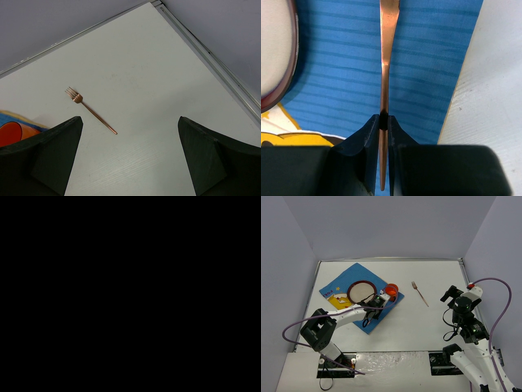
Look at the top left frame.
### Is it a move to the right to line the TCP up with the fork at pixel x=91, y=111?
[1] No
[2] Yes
1

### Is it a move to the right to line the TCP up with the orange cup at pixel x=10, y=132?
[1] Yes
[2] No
2

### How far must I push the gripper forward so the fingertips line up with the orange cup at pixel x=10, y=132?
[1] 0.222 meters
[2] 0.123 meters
2

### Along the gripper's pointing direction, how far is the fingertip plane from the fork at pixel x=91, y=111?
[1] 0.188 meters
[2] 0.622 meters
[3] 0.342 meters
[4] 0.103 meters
1

